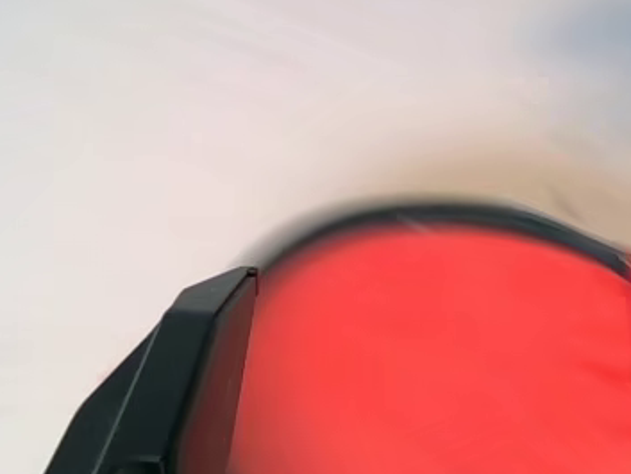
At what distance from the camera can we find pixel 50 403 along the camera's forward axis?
25.8 cm

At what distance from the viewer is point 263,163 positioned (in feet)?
1.112

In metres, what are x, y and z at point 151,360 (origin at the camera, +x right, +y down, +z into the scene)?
(-0.021, 0.016, 0.092)

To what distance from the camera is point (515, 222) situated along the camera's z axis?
0.301m

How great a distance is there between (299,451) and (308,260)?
0.276 ft

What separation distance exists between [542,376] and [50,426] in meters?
0.173

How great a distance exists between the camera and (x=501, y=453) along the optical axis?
22.9 centimetres

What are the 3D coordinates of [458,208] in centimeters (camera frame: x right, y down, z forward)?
(6.4, -1.3, 31.0)

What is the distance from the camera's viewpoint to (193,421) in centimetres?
8.6

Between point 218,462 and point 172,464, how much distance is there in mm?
24

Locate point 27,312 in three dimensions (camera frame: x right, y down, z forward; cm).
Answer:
(-11.1, 3.0, 28.7)

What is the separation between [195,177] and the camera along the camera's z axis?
334mm

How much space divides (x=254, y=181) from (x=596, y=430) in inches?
7.21

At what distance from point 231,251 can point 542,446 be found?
5.84 inches

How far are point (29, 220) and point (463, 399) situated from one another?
0.661 ft

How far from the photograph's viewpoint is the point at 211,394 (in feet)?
0.313

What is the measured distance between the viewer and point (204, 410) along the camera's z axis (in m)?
0.092

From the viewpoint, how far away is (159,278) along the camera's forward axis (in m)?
0.294
